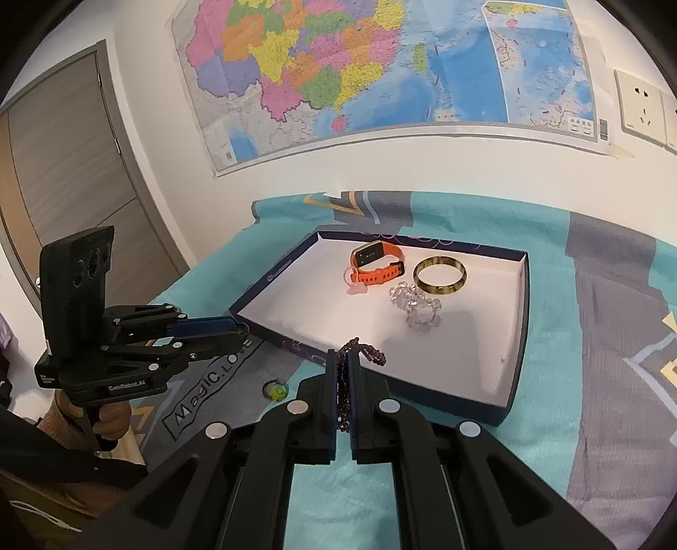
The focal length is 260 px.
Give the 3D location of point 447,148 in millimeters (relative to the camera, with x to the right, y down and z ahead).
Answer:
(157, -210, 312)

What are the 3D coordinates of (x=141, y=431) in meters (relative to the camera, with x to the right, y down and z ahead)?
(-0.232, 0.162, 0.204)

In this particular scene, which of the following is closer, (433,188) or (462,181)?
(462,181)

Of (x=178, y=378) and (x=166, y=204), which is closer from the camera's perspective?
(x=178, y=378)

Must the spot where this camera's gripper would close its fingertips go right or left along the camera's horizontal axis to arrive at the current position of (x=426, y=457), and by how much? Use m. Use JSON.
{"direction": "right", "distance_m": 0.021}

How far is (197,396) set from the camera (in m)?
0.234

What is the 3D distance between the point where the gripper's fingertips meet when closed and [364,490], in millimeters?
98

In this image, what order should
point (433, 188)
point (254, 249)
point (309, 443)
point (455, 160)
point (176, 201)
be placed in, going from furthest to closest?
point (176, 201) > point (254, 249) > point (433, 188) > point (455, 160) > point (309, 443)

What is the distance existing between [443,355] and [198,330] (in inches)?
8.06

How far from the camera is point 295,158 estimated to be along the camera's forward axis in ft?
1.604

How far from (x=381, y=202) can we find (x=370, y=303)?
0.728 feet

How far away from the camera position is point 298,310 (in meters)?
0.303

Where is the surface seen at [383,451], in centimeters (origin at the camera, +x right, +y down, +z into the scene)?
(1.3, 4.6, 6.5)

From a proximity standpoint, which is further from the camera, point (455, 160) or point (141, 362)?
point (455, 160)

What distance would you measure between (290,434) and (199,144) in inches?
34.87

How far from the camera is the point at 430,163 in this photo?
13.58 inches

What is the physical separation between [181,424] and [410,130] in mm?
483

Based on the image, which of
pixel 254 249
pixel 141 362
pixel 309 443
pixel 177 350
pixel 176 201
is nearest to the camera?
pixel 309 443

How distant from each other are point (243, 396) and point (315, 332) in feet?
0.327

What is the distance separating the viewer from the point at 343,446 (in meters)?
0.168

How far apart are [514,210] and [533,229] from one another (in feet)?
0.127

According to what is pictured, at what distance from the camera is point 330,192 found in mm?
492

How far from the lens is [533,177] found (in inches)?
10.08

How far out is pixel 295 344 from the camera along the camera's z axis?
0.740 feet

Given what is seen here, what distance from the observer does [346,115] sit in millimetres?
363

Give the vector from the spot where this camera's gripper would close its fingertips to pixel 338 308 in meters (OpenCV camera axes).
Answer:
(-0.003, -0.019, 0.158)

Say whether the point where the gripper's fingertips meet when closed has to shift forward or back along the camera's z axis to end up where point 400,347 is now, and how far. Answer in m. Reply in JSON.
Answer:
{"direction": "forward", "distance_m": 0.095}
